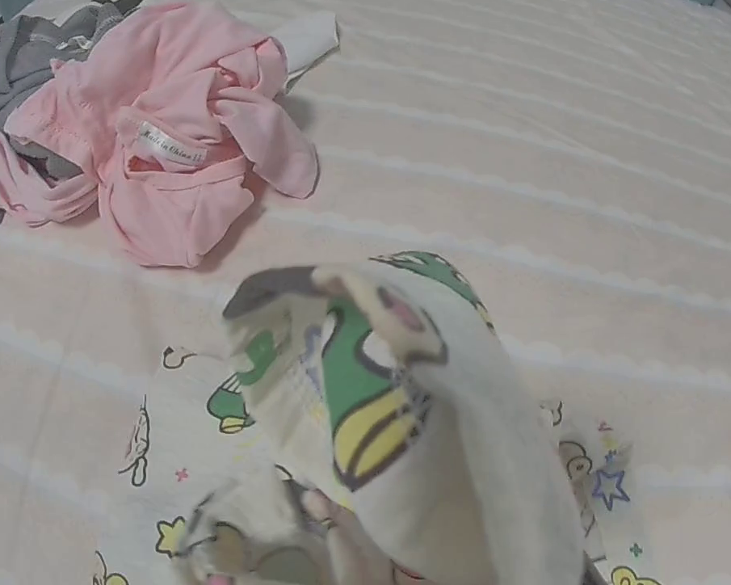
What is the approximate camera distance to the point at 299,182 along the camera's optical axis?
1.133ft

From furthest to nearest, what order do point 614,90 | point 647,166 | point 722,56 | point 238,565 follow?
point 722,56 → point 614,90 → point 647,166 → point 238,565

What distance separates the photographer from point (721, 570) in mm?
170

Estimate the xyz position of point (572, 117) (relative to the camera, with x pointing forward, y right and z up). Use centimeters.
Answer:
(40.6, 21.5, 20.0)

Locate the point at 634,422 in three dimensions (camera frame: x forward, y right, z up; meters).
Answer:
(0.232, 0.175, -0.090)

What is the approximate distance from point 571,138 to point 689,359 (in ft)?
0.849

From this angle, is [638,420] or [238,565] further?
[638,420]

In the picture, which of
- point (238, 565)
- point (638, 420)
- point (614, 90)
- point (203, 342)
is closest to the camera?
point (238, 565)

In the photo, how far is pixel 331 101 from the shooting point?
16.66 inches

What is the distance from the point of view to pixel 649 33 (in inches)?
21.99

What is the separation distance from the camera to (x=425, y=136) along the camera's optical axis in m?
0.388

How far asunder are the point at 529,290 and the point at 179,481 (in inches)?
9.77

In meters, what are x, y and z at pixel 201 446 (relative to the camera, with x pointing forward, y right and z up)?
(0.200, -0.081, -0.070)

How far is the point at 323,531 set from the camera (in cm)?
17.5

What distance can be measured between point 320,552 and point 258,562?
0.028m

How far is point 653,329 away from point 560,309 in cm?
7.9

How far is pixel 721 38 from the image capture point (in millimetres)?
591

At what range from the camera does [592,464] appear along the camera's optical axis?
0.708ft

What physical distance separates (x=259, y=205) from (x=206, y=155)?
59 millimetres

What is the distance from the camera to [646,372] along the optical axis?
24.9 centimetres

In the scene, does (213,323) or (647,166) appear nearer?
(213,323)

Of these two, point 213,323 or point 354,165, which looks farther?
point 354,165

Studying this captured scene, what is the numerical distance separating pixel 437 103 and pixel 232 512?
0.396 metres
